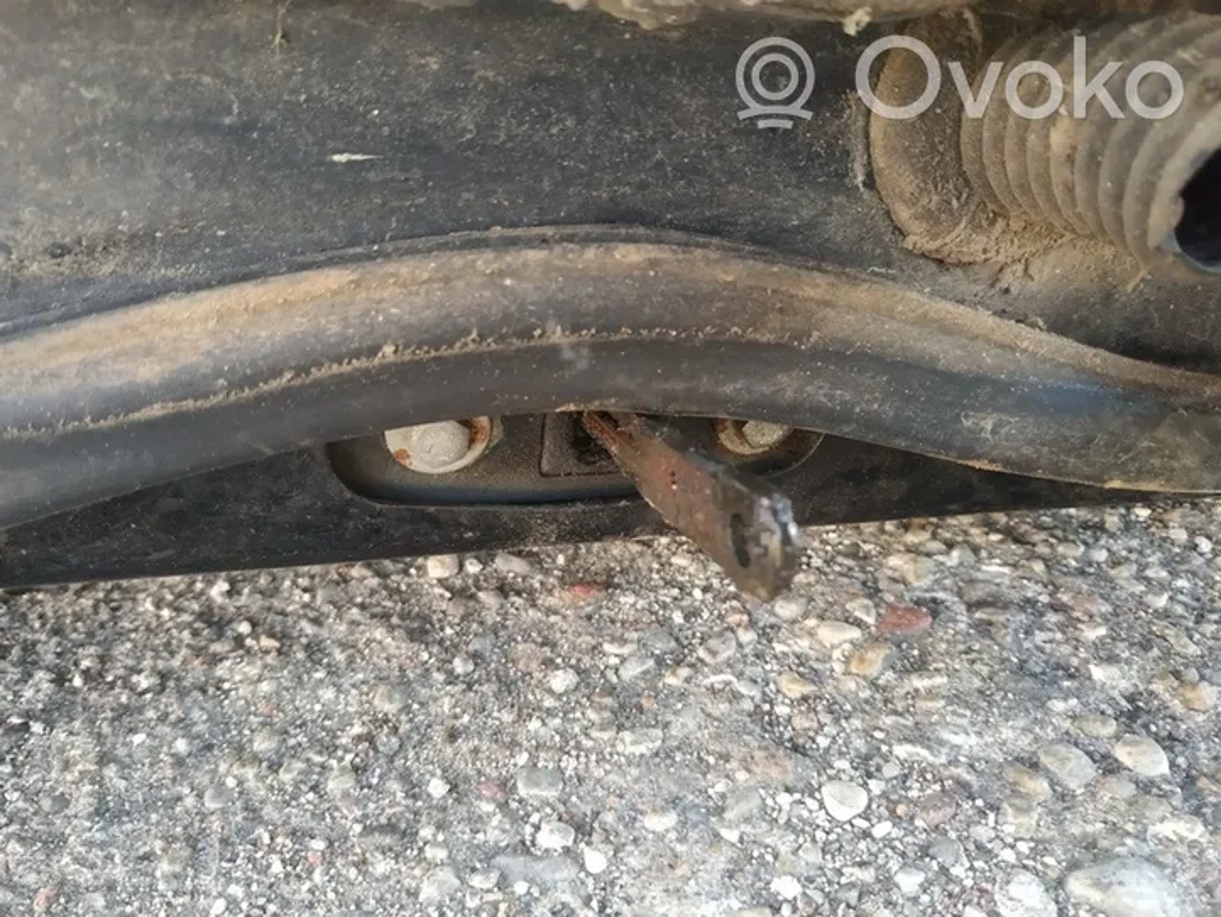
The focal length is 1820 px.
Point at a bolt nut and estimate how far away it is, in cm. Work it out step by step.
Location: (440, 444)
Endpoints: (386, 447), (491, 439)
Size in the image = sqrt((491 - 386)^2 + (447 - 439)^2) = 105 px
Real size: about 1.7 cm
Depth = focal length * real size / size in the image = 1820 * 1.7 / 105 = 29.5 cm
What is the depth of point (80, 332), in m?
0.24
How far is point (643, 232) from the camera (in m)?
0.25
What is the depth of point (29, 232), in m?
0.23
